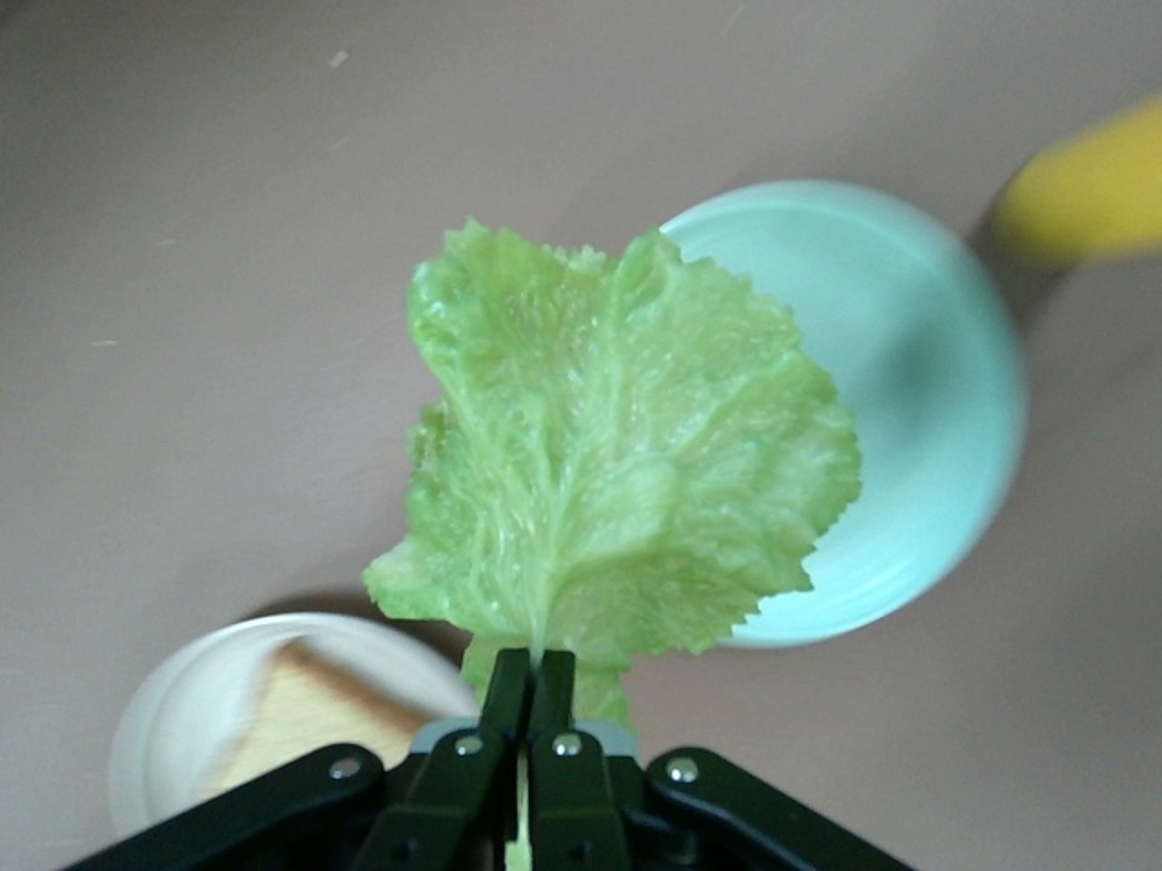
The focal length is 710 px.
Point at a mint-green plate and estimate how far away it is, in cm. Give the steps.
Location: (897, 309)
Opposite edges: (825, 182), (892, 610)
Apparent size = √((892 − 825)² + (610 − 182)²) = 433 px
True size ≈ 19.5 cm
Distance from the camera = focal length × true size ÷ apparent size = 710 × 19.5 ÷ 433 = 32.0 cm
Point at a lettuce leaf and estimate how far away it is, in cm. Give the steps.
Location: (636, 454)
Opposite edges: (411, 440), (843, 509)
Apparent size = √((843 − 411)² + (509 − 440)²) = 437 px
True size ≈ 10.3 cm
Distance from the camera = focal length × true size ÷ apparent size = 710 × 10.3 ÷ 437 = 16.7 cm
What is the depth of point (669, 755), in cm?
11.3
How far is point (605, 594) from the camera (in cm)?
15.7
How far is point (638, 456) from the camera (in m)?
0.153
